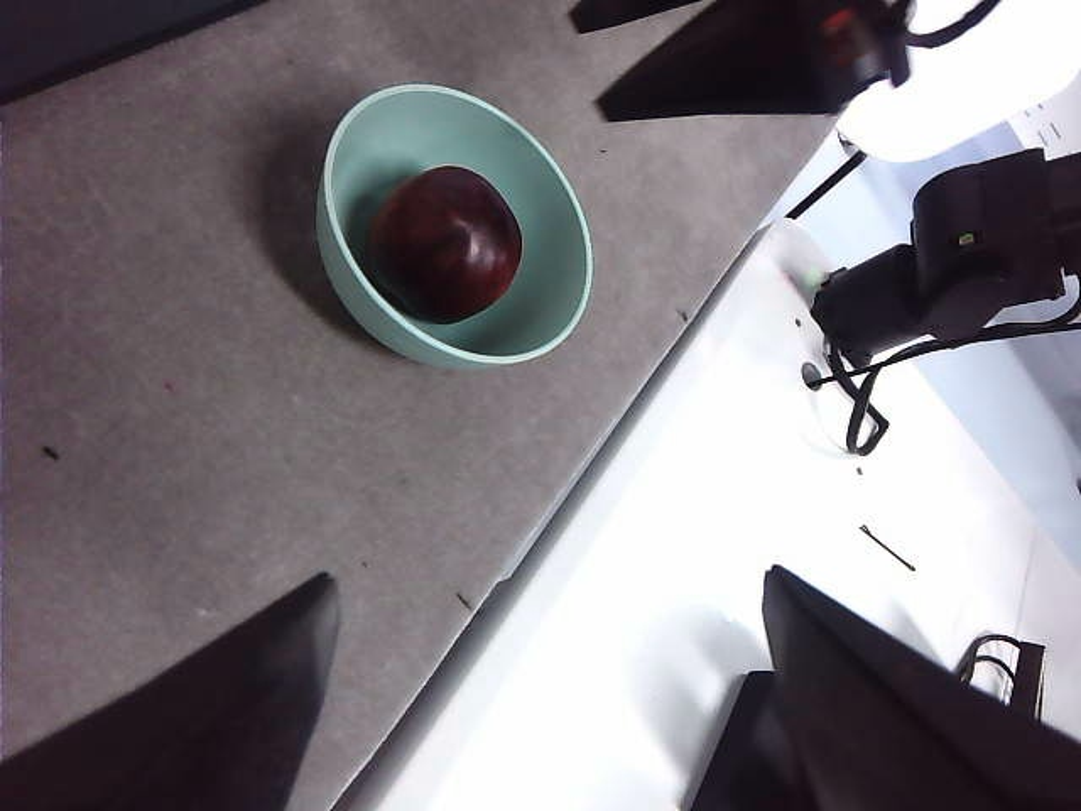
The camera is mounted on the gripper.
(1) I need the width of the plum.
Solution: About 58 millimeters.
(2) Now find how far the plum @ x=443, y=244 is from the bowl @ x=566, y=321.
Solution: About 60 millimeters.
